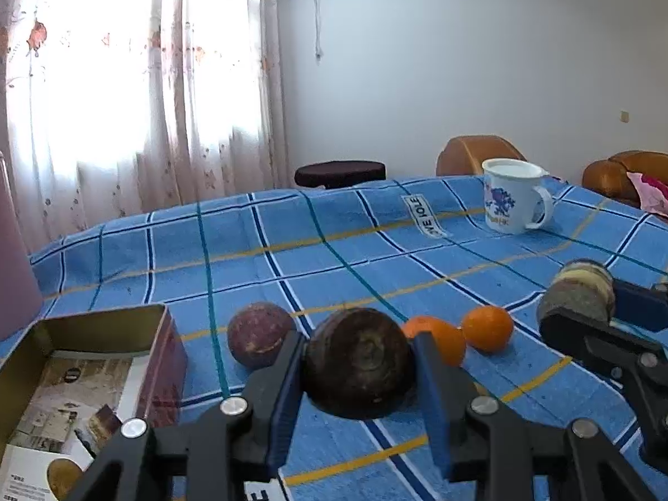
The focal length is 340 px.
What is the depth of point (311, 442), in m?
0.172
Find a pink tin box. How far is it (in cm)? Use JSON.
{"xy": [134, 327], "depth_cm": 22.8}
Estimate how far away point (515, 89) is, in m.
2.208
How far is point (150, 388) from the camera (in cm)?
15.5
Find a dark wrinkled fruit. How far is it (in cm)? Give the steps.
Location: (358, 368)
Edges: (358, 308), (358, 419)
Span in the image = 419 - 308 = 111 px
True span ~ 3.6 cm
Depth = focal length * true span / span in the image = 340 * 3.6 / 111 = 11.0 cm
